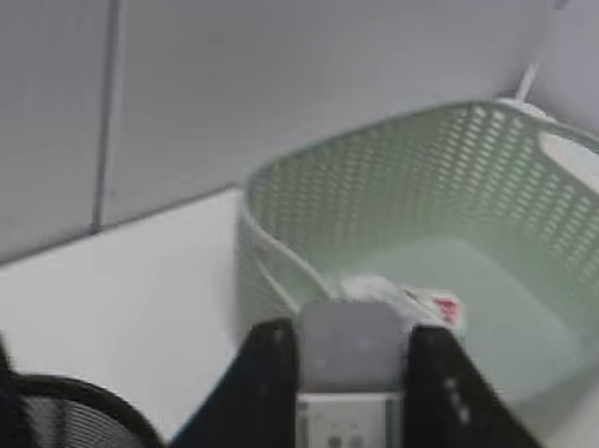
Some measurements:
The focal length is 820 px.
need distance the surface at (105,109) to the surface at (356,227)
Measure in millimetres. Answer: around 147 mm
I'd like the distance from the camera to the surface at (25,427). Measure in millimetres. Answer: around 236 mm
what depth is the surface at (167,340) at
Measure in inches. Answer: around 15.3 in
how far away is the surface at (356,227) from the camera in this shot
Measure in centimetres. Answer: around 44.8 cm
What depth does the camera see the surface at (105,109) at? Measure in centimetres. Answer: around 38.8 cm
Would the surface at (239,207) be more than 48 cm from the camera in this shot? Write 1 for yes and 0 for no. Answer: 0
